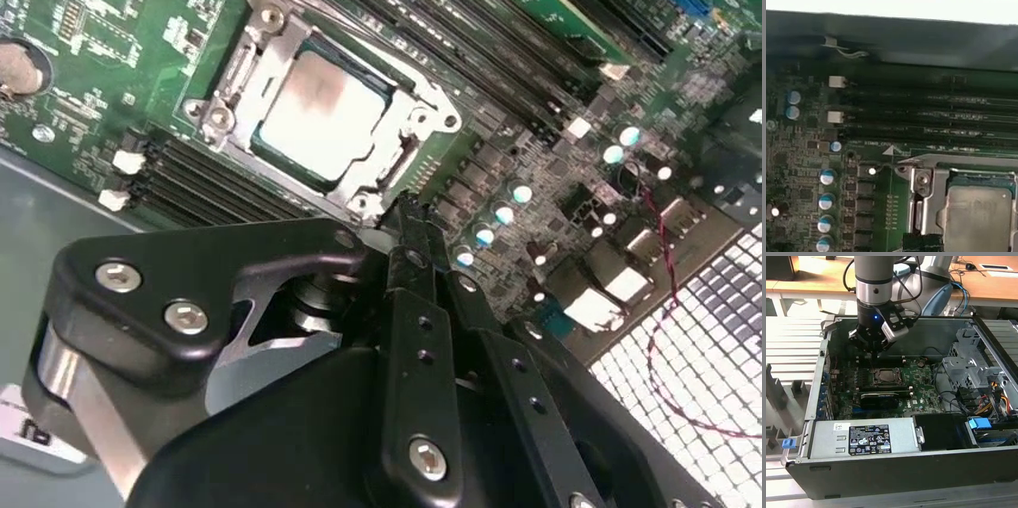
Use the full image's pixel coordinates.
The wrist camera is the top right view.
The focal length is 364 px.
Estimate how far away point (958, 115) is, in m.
0.222
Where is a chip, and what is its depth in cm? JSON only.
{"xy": [978, 222], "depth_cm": 21.6}
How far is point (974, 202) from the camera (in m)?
0.215
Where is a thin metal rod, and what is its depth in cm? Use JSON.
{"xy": [972, 157], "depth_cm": 22.2}
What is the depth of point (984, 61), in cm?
19.7
